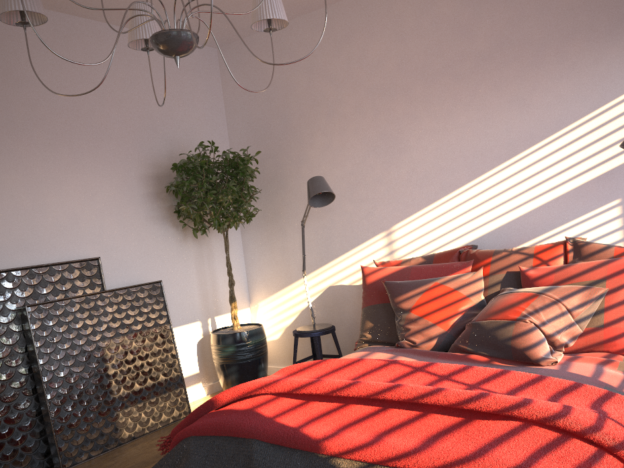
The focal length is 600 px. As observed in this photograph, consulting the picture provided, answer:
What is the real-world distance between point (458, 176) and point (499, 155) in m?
0.32

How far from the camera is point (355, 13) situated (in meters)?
4.46

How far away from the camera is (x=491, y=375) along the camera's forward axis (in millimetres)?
2325

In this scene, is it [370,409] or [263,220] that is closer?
[370,409]

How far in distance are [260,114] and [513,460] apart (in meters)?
3.87

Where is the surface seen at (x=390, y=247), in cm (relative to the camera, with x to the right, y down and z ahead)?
(59, 10, 444)

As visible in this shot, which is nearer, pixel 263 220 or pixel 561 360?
pixel 561 360

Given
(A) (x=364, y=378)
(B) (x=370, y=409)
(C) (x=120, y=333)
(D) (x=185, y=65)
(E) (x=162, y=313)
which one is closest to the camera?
(B) (x=370, y=409)

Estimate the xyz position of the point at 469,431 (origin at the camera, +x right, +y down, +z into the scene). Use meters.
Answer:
(0.54, 0.67, 1.98)

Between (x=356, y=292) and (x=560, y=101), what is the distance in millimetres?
1992

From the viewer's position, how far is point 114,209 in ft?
14.2

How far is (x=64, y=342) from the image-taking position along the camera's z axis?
372cm

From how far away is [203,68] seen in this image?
517 centimetres

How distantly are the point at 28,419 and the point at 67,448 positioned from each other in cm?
29

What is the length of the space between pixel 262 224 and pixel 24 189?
1.95 metres

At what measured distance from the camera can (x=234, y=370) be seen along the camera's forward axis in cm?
449

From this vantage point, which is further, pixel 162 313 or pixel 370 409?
pixel 162 313

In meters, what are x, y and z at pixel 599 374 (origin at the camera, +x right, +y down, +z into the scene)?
(1.24, 0.61, 2.52)

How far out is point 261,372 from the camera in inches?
180

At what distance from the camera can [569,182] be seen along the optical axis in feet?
12.0

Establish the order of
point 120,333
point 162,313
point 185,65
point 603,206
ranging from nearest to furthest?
point 603,206, point 120,333, point 162,313, point 185,65

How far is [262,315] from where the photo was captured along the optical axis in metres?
5.28

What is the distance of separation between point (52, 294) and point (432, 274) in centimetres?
241
